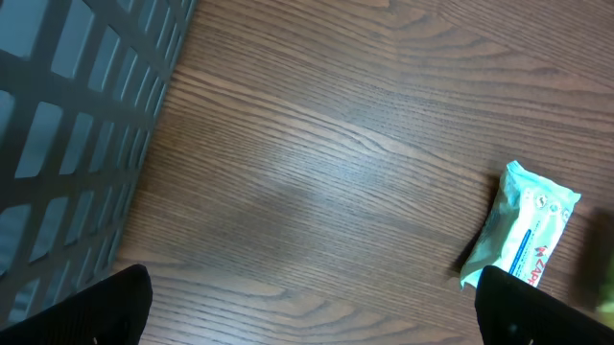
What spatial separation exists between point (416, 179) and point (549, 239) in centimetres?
12.7

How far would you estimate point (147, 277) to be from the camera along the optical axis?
0.09m

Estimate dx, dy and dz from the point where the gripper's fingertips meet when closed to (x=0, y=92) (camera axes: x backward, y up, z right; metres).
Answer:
(0.008, 0.057, -0.086)

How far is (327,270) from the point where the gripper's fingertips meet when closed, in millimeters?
202

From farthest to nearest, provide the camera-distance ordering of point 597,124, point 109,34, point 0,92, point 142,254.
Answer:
1. point 597,124
2. point 142,254
3. point 109,34
4. point 0,92

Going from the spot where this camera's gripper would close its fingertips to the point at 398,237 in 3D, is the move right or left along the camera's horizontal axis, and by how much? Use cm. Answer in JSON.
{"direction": "right", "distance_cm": 8.6}

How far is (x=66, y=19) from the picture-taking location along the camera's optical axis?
0.340 feet

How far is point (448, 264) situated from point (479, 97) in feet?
0.54

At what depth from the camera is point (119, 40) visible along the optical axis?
0.14 m

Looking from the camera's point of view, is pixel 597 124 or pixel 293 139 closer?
pixel 293 139

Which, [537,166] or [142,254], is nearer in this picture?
[142,254]

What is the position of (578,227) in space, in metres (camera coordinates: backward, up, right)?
(-0.315, -0.055, 0.276)

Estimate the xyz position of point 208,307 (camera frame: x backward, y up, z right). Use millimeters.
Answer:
(-278, -120, -90)

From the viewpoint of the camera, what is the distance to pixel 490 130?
0.30 metres

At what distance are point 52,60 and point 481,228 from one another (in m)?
0.34

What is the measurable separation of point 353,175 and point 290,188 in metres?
0.06

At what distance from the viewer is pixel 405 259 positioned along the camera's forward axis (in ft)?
0.97

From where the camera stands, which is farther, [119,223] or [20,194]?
[119,223]

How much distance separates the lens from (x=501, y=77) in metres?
0.30

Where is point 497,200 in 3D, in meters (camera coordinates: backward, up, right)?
(-0.295, -0.026, 0.180)

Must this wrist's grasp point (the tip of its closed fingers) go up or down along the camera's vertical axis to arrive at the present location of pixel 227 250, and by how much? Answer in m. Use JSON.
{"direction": "down", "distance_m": 0.035}

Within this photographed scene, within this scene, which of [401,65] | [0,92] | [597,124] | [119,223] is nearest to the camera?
[0,92]

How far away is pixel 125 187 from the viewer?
0.751 feet

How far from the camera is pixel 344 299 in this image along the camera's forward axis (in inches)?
11.44

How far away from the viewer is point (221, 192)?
277 millimetres

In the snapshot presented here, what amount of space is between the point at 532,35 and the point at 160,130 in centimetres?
36.7

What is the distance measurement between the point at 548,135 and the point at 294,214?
0.872 ft
